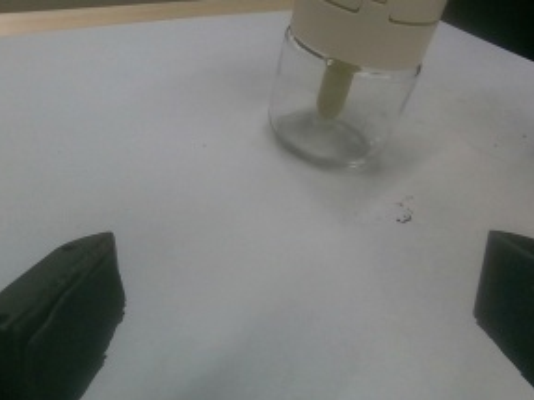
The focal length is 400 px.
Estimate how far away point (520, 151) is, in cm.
33.0
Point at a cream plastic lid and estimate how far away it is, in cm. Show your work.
Pixel: (369, 32)
Opposite edges: (294, 35), (432, 35)
Apparent size = 432 - 294 = 138 px
True size ~ 7.3 cm
Distance = focal length * true size / apparent size = 400 * 7.3 / 138 = 21.2 cm
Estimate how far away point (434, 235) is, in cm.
23.4
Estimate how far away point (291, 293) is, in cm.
18.5
